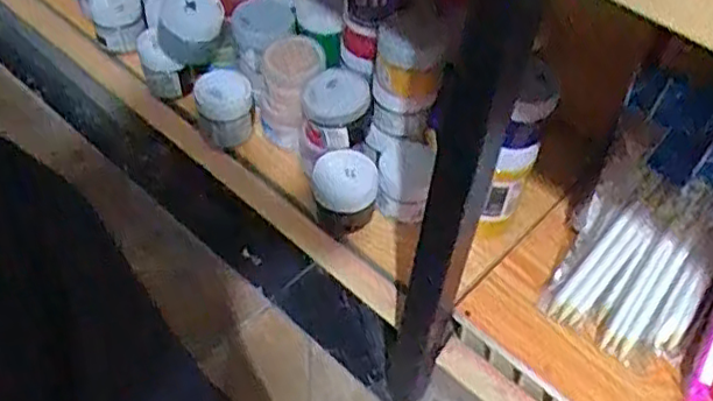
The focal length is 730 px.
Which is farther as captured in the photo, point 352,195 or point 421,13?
point 352,195

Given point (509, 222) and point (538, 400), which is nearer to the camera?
point (538, 400)

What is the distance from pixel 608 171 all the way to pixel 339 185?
0.23 meters

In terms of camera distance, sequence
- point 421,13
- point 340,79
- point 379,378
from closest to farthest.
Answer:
point 421,13
point 340,79
point 379,378

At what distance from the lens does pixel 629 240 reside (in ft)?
1.99

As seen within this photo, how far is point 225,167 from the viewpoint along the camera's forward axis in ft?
2.45

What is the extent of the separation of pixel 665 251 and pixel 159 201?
52.0cm

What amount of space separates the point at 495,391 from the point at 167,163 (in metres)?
0.42

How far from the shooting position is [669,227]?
0.60 metres

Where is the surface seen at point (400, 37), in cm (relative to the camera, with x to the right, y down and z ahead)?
(3.5, -13.2, 59.1)

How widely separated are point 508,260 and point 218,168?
0.31 metres

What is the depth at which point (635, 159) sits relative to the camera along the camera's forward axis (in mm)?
611

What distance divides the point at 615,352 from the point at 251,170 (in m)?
0.38

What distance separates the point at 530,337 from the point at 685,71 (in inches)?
9.81

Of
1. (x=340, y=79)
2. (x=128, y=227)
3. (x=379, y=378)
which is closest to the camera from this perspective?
(x=340, y=79)

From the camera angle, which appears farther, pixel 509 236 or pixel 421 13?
pixel 509 236

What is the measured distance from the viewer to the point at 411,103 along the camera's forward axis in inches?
24.56

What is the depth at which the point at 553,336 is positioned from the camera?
0.62 m

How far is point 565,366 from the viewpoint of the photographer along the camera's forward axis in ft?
2.00

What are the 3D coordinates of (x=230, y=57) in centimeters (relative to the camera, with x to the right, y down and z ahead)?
(-12.0, -13.6, 69.5)

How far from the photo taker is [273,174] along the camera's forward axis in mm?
740

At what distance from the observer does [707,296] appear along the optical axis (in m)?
0.59

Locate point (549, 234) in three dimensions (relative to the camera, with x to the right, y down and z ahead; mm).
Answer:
(184, 33, 698)
